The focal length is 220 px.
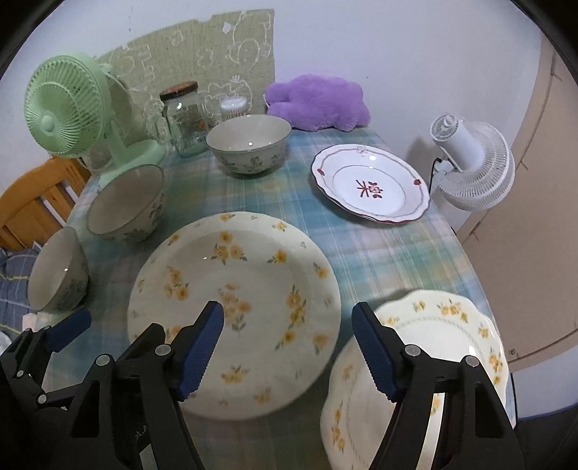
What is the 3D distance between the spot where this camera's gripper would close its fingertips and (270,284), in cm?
9.2

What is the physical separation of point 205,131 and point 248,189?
167 mm

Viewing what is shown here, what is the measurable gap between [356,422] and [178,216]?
1.061ft

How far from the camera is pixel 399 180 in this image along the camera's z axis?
31.4 centimetres

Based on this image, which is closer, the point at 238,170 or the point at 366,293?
the point at 366,293

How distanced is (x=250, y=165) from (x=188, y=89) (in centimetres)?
19.1

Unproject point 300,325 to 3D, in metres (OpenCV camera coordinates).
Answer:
(0.011, 0.066, 0.183)

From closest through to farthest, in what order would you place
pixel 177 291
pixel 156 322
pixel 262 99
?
pixel 156 322
pixel 177 291
pixel 262 99

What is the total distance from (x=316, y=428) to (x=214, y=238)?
218 mm

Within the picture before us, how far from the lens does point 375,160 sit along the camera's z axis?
331 millimetres

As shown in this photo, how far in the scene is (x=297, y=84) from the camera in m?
0.370

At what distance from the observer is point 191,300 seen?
0.211 metres

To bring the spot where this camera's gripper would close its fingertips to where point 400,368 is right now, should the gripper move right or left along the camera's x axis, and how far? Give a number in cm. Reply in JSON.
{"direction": "right", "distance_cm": 3.9}

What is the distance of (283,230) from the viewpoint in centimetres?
22.9

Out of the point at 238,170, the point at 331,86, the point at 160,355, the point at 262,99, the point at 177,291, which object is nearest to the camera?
the point at 160,355

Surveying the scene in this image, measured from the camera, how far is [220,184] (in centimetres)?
32.4

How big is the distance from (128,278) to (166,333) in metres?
0.108

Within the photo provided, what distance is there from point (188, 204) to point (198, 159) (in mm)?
126

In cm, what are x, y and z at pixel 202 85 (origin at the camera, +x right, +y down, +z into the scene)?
(-18.5, -35.6, 36.7)

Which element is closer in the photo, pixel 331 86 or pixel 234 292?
pixel 234 292

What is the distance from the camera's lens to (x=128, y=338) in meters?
0.188

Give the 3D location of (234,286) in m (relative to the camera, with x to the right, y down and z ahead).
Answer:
(-0.054, 0.040, 0.222)

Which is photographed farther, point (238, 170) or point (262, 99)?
point (262, 99)

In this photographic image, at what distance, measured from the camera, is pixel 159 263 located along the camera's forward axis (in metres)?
0.210

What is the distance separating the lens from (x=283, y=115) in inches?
15.41

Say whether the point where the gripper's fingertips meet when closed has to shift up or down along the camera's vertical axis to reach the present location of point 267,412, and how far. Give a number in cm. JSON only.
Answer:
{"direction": "down", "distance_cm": 8.7}

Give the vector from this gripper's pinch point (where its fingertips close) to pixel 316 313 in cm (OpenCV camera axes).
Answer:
(2.4, 1.8, 5.0)
